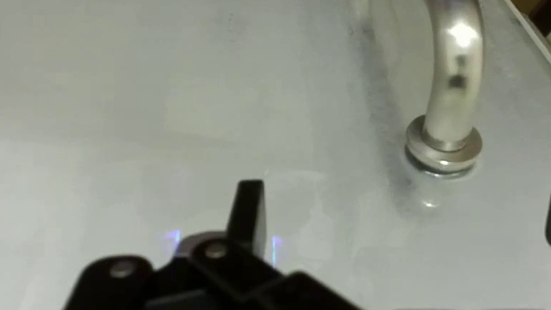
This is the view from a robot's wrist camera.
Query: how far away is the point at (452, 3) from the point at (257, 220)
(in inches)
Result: 4.9
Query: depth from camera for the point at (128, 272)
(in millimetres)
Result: 108
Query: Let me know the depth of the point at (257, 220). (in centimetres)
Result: 13.3
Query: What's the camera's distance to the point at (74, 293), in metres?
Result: 0.103
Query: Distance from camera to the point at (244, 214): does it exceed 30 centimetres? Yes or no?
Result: No
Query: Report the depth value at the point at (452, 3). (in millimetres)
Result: 200
